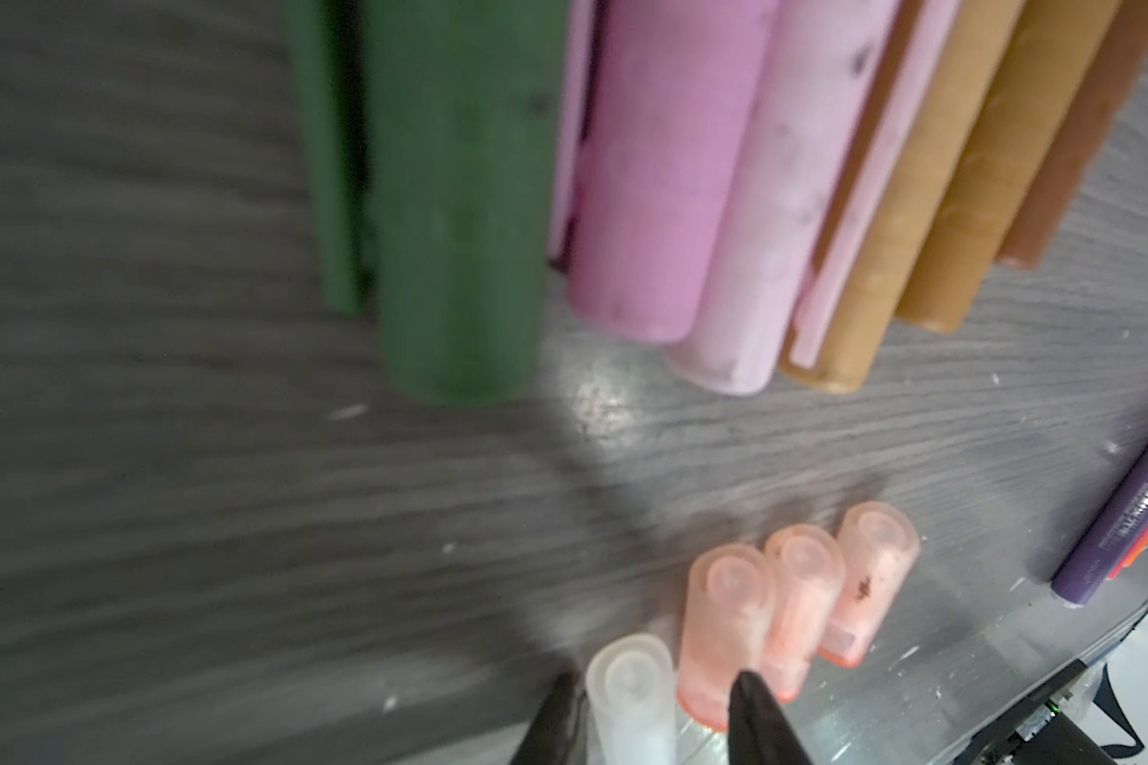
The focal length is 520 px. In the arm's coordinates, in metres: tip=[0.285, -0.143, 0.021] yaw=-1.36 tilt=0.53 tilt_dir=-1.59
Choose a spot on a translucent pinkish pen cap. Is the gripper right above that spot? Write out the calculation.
Translucent pinkish pen cap: at (877, 535)
Spot straight below the gripper: (649, 706)
Offset right in the picture ≈ 0.055 m
Offset up in the picture ≈ 0.014 m
Picture right, in the arm's axes = (cos(yaw), sin(yaw)) = (cos(-1.36), sin(-1.36)) = (0.209, -0.978)
Picture up, in the arm's axes = (-sin(yaw), cos(yaw)) = (0.978, 0.209)
Move = offset right × picture right + offset up × picture up = 0.055 × (0.209, -0.978) + 0.014 × (0.978, 0.209) = (0.025, -0.051) m
Goal = tip + move = (0.285, -0.143) + (0.025, -0.051) = (0.310, -0.194) m
Distance to move = √(0.025² + (-0.051)²) = 0.057 m
Lined up (within 0.02 m)? 0.057 ≥ 0.02, so no
